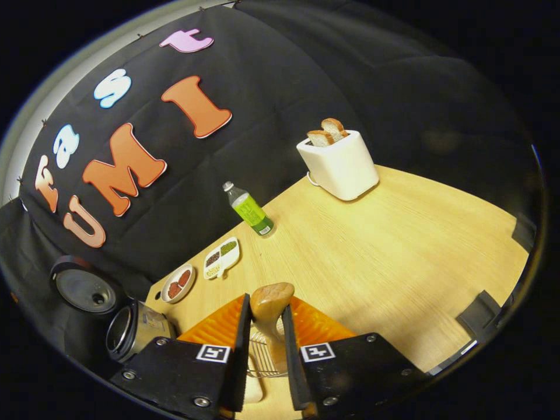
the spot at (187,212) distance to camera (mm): 719
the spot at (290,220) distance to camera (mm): 564
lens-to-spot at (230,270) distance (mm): 522
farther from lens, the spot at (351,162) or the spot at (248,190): spot at (248,190)
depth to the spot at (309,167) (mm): 538
